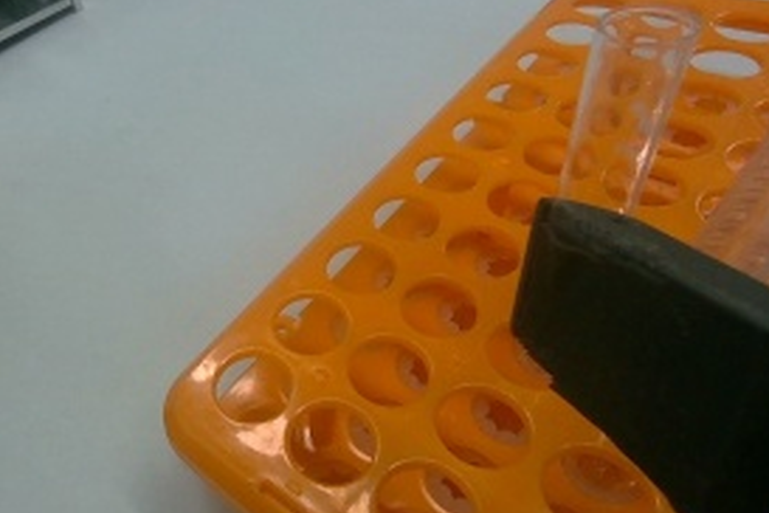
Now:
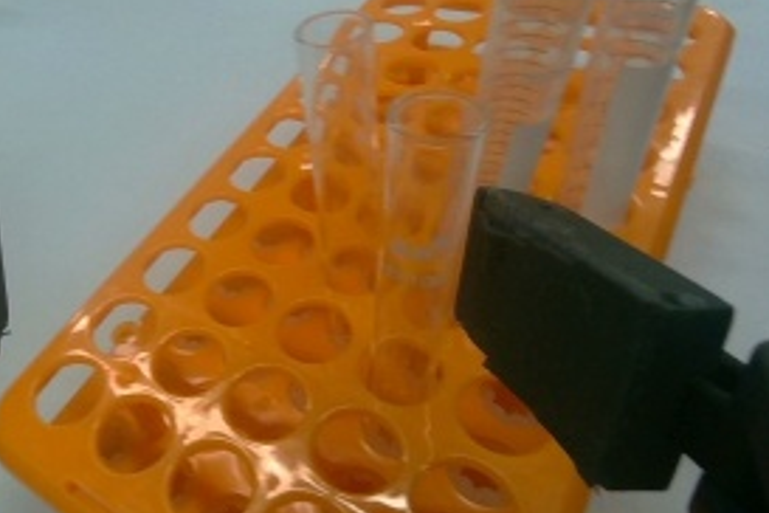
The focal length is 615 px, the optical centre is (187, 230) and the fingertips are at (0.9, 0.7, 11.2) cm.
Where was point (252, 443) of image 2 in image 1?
[467, 469]
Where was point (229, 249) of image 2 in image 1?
[422, 253]
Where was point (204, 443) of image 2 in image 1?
[411, 461]
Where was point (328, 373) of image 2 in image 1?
[552, 403]
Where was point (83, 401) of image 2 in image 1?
[266, 396]
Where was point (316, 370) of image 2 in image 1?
[539, 398]
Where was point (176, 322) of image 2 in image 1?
[369, 326]
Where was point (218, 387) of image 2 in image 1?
[422, 401]
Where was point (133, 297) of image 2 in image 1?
[318, 293]
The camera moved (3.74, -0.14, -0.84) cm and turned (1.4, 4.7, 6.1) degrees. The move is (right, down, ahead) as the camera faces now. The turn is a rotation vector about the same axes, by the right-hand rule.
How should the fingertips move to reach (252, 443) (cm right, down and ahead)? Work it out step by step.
Same point in image 1: (467, 469)
Lens distortion: small
Corrected for the turn = (467, 469) rotated by (-1.4, -4.7, -6.1) degrees = (434, 450)
Disparity in x = 434 - 252 = 182 px
Pixels from centre = 434 - 187 = 247 px
Depth = (focal length · move right - pixels from centre · move ahead) / disparity = (615 · 3.74 - 247 · (-0.84)) / 182 = (2300.1 - (-207.48)) / 182 = 2507.58 / 182 = 13.8 cm
Right of the camera = (x - centre x) · depth / focal length = (252 - 187) · 13.8 / 615 = 1.5 cm
Down from the camera = (y - centre y) · depth / focal length = (443 - 230) · 13.8 / 615 = 4.8 cm
Offset = (right, down, depth) - fingertips = (1.5, 4.8, 13.8) - (0.9, 0.7, 11.2) = (0.6, 4.1, 2.6) cm
Is that point where the fingertips would close? no
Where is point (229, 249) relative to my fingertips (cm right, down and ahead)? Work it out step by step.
Same point in image 1: (422, 253)
Lens distortion: small
Corrected for the turn = (422, 253) rotated by (-1.4, -4.7, -6.1) degrees = (368, 245)
Disparity in x = 368 - 229 = 139 px
Pixels from centre = 368 - 187 = 181 px
Depth = (focal length · move right - pixels from centre · move ahead) / disparity = (615 · 3.74 - 181 · (-0.84)) / 139 = (2300.1 - (-152.04)) / 139 = 2452.14 / 139 = 17.6 cm
Right of the camera = (x - centre x) · depth / focal length = (229 - 187) · 17.6 / 615 = 1.2 cm
Down from the camera = (y - centre y) · depth / focal length = (249 - 230) · 17.6 / 615 = 0.5 cm
Offset = (right, down, depth) - fingertips = (1.2, 0.5, 17.6) - (0.9, 0.7, 11.2) = (0.3, -0.2, 6.4) cm
Is that point where the fingertips would close? no
